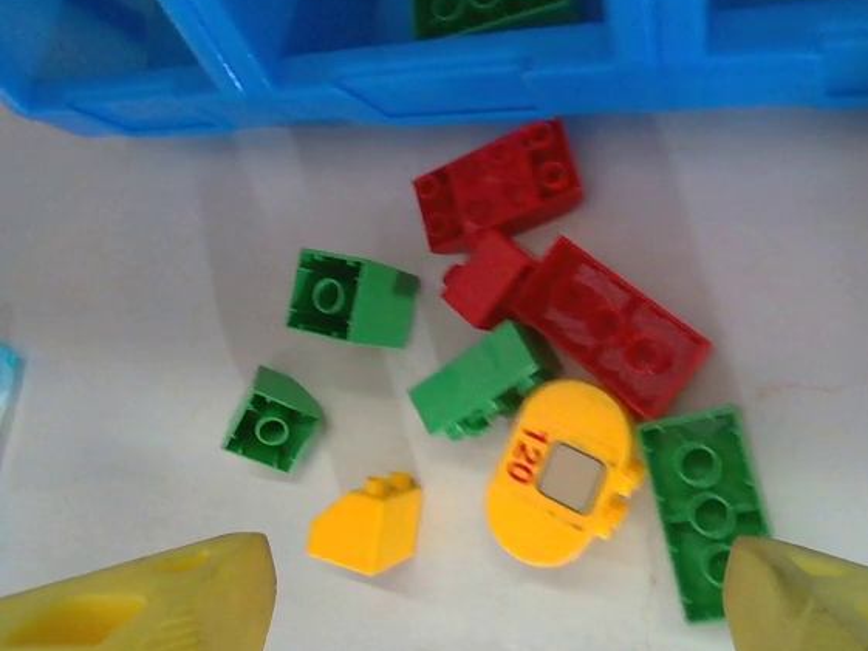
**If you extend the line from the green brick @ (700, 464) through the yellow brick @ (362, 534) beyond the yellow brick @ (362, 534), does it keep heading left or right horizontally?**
Left

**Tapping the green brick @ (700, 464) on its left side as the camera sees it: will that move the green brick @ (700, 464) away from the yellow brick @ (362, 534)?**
Yes

